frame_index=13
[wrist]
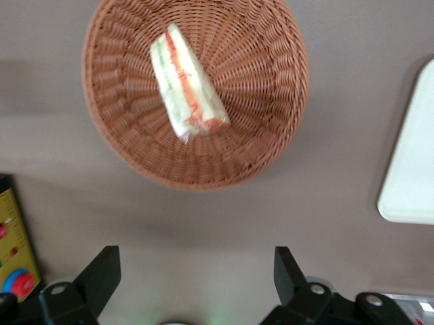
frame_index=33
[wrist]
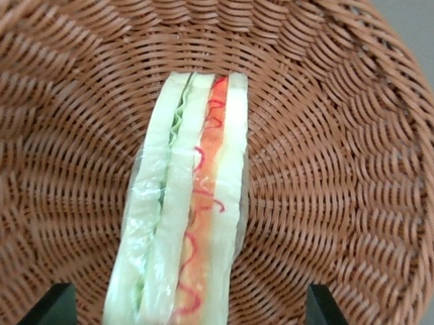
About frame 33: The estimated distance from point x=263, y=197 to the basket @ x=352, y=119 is 7.5 cm.
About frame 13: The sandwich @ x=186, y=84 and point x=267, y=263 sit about 38.5 cm from each other.
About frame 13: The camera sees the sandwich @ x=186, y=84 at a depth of 29.5 cm.
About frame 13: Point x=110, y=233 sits 51.6 cm from the camera.
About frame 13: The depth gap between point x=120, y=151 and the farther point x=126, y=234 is 12.8 cm.
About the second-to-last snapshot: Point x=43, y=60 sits 39.0 cm from the camera.
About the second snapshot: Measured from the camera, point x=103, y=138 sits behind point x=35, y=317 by 12.8 cm.
